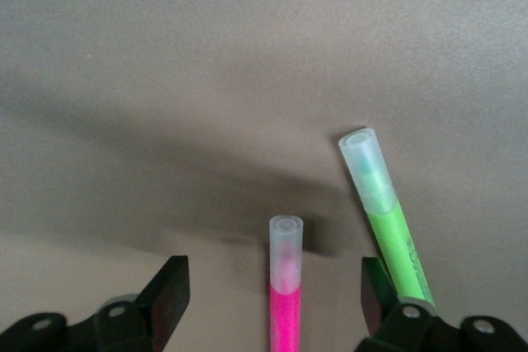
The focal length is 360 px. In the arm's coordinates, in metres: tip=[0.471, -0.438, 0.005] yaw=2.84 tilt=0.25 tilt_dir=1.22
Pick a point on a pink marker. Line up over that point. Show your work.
Pink marker: at (287, 322)
Where the gripper would land: (275, 277)
Error right in the picture ≈ 0.004 m
Error up in the picture ≈ -0.028 m
Picture right, in the arm's axes = (cos(yaw), sin(yaw)) = (cos(2.84), sin(2.84)) = (-0.955, 0.297)
Picture up, in the arm's axes = (-sin(yaw), cos(yaw)) = (-0.297, -0.955)
Move = error right × picture right + error up × picture up = 0.004 × (-0.955, 0.297) + (-0.028) × (-0.297, -0.955) = (0.004, 0.028) m
Target = tip + move = (0.471, -0.438) + (0.004, 0.028) = (0.475, -0.410) m
Distance to move = √(0.004² + 0.028²) = 0.028 m
Lined up already (within 0.02 m)? 0.028 ≥ 0.02, so no
